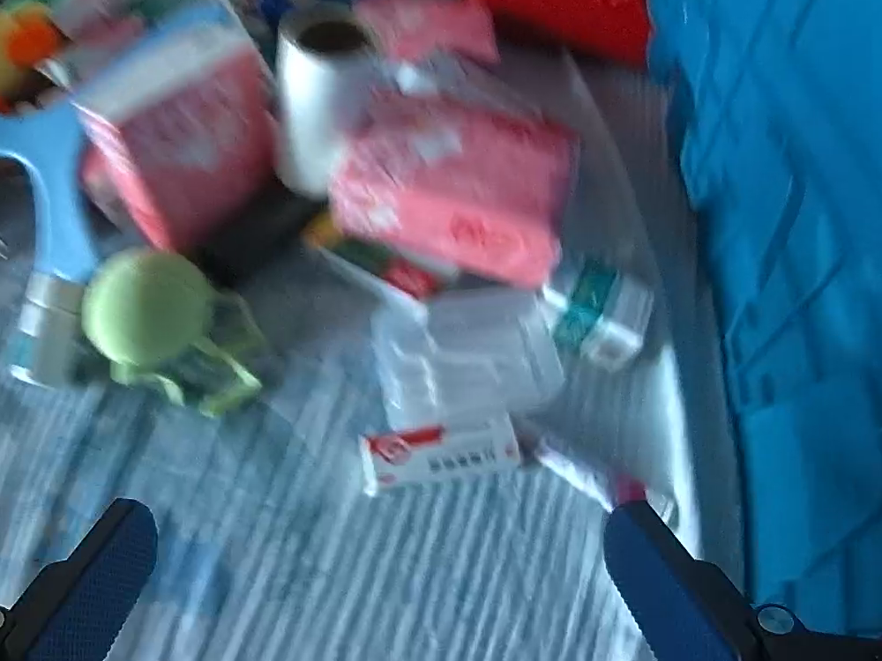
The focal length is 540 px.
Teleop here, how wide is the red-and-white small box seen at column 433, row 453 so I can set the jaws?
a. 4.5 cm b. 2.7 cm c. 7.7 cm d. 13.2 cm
b.
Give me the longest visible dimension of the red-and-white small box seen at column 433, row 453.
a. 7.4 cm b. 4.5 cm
a.
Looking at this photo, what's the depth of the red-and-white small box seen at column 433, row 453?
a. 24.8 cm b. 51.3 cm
a.
